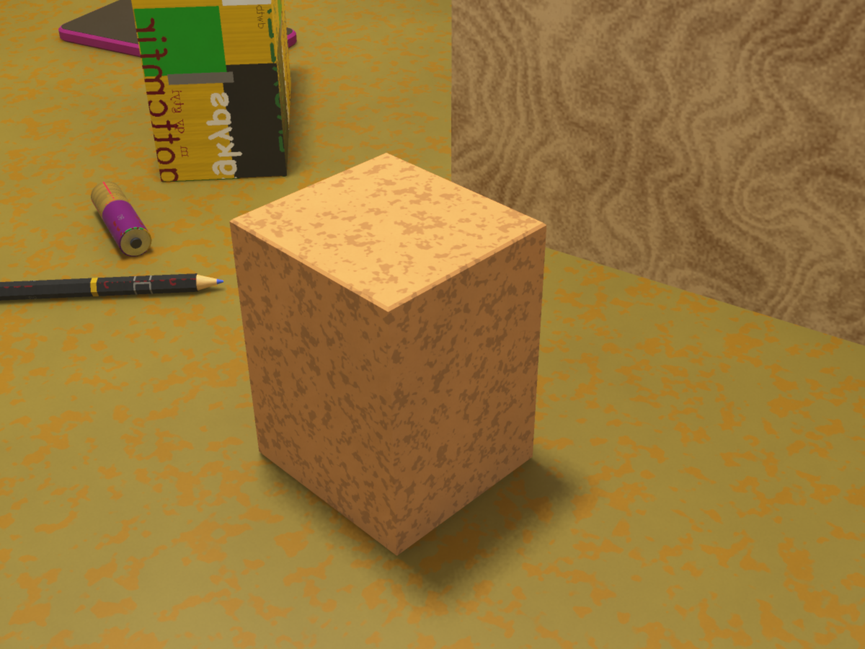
What is the depth value of the box located at (391, 342)?
A. 138 millimeters B. 199 millimeters C. 96 millimeters D. 286 millimeters
Answer:
D. 286 millimeters
How far is it from the battery located at (121, 219) over to pixel (395, 218)?
A. 143 millimeters B. 101 millimeters C. 202 millimeters D. 286 millimeters
Answer:
C. 202 millimeters
Measure how far pixel (46, 169) and the box located at (391, 342) are from each other.
A. 330 millimeters B. 572 millimeters C. 191 millimeters D. 990 millimeters
Answer:
A. 330 millimeters
What's the z-distance of pixel (754, 80) from the camera?
A. 586 millimeters B. 392 millimeters
Answer:
B. 392 millimeters
In terms of distance to the camera, which is greater: the battery located at (121, 219) or pixel (395, 218)?
A. pixel (395, 218) B. the battery located at (121, 219)
Answer:
B. the battery located at (121, 219)
How far off is pixel (279, 367) from whoever took this picture?
A. 538 millimeters B. 334 millimeters
Answer:
B. 334 millimeters
